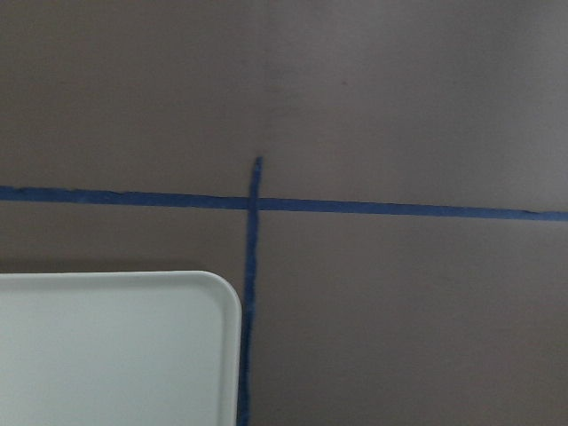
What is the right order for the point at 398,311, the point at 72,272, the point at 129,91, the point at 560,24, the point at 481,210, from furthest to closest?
the point at 560,24
the point at 481,210
the point at 398,311
the point at 129,91
the point at 72,272

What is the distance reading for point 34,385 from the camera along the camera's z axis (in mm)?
275

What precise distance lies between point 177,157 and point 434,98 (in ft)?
0.797

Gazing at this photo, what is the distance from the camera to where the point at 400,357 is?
1.159 feet

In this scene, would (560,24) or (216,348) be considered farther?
(560,24)

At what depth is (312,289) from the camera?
0.336 meters

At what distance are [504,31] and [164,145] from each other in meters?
0.358

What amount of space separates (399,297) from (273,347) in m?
0.119

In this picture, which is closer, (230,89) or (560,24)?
(230,89)

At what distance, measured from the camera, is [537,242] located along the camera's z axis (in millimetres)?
405

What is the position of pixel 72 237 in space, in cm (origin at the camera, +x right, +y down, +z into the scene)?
(-15.0, 1.6, 29.1)

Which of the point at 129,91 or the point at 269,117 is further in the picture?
the point at 269,117

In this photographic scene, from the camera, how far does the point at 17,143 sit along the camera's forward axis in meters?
0.287

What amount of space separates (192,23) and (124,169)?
0.427 feet

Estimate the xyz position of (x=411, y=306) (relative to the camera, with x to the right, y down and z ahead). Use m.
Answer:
(0.111, 0.080, 0.361)

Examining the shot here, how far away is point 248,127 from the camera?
0.334 meters

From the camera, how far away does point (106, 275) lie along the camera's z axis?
0.940ft

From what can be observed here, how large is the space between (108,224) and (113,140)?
0.203 feet

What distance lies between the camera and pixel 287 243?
1.096ft

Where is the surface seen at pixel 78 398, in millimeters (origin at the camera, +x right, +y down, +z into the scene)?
(-141, 125, 282)

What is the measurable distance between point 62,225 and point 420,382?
0.313 metres

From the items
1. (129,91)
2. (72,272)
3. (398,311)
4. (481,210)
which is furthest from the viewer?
(481,210)

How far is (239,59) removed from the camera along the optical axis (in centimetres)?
33.8
